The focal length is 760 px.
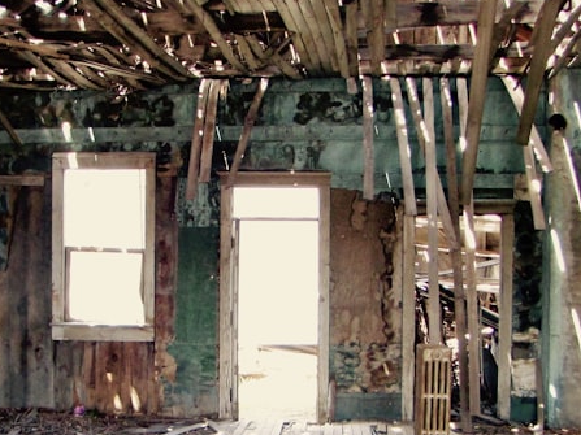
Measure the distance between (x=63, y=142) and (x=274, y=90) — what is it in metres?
2.24

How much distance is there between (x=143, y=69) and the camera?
7.15m

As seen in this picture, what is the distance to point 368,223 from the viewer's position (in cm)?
766

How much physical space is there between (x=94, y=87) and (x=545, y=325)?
16.5 feet

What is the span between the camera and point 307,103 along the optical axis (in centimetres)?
779

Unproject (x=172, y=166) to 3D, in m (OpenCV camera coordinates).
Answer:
(-1.21, -0.50, 7.79)

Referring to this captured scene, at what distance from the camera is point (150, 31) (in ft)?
19.5

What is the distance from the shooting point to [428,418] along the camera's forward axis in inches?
217

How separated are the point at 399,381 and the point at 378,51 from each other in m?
3.22

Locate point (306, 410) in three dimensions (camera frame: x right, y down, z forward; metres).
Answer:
(0.18, 2.25, 8.73)

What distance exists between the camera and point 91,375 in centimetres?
764

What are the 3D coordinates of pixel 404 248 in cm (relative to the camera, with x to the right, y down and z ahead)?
(111, 32, 758)

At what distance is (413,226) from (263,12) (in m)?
2.81

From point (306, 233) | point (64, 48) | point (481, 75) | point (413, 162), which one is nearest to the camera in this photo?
point (481, 75)

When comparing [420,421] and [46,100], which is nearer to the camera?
[420,421]

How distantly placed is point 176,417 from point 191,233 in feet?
6.19

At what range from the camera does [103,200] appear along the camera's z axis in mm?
7894

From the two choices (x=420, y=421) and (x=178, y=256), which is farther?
(x=178, y=256)

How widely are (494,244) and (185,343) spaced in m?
6.11

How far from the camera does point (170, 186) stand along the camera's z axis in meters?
7.77

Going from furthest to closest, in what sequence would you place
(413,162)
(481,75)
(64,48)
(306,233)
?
(306,233) → (413,162) → (64,48) → (481,75)

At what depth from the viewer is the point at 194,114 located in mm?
7854

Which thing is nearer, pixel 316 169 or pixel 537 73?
pixel 537 73
